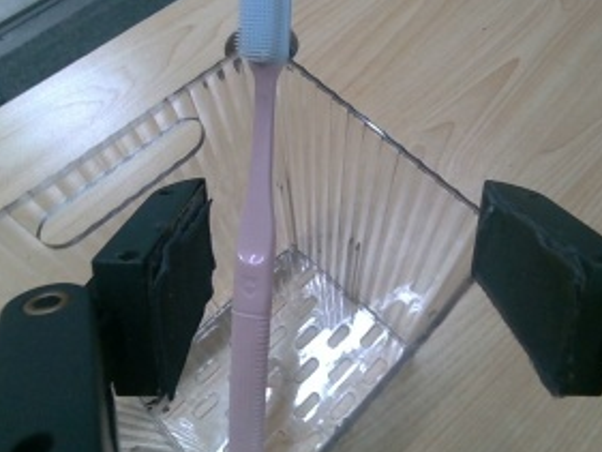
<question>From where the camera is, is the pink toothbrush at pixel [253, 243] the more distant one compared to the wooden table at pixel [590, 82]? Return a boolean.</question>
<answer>false</answer>
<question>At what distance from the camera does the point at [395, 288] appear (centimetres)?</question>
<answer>17.7 cm</answer>
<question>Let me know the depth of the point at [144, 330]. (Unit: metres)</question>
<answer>0.077 m</answer>
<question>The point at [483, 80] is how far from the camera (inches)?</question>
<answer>11.0 in</answer>
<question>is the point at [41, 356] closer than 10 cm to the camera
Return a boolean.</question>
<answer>true</answer>
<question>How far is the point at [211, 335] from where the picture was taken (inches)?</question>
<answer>8.4 in</answer>
